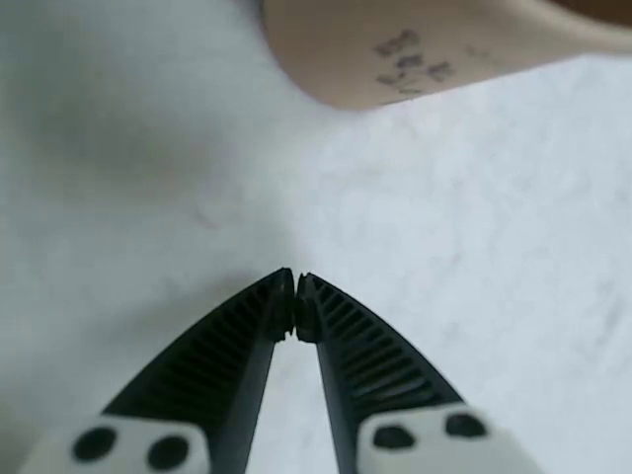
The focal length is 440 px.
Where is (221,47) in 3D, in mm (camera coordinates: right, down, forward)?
(-36, -65, 153)

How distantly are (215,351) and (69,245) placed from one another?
2.90 inches

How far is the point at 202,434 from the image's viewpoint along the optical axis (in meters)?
0.076

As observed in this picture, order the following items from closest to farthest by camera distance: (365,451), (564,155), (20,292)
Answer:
(365,451)
(20,292)
(564,155)

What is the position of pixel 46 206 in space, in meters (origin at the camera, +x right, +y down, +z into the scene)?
(-0.087, -0.009, 0.139)

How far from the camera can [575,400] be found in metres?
0.194

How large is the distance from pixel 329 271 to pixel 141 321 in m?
0.066

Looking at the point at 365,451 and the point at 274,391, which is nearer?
the point at 365,451

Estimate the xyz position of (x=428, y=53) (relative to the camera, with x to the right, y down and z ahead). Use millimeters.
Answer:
(18, -33, 80)

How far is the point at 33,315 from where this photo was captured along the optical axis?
13.9cm

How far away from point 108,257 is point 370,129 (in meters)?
0.102

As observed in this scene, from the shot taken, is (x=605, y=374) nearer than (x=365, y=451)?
No

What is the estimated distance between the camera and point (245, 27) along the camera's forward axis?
155 mm

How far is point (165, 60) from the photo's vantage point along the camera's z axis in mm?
148

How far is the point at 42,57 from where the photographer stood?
13.8cm

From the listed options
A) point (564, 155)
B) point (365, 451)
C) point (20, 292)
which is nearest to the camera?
point (365, 451)

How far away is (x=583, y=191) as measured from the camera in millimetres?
194

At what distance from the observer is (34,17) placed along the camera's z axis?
0.137m

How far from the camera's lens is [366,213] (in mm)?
168

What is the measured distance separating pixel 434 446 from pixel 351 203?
0.103m

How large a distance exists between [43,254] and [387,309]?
0.387 feet

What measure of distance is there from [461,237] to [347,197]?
5.1 cm

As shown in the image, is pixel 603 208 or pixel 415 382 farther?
pixel 603 208
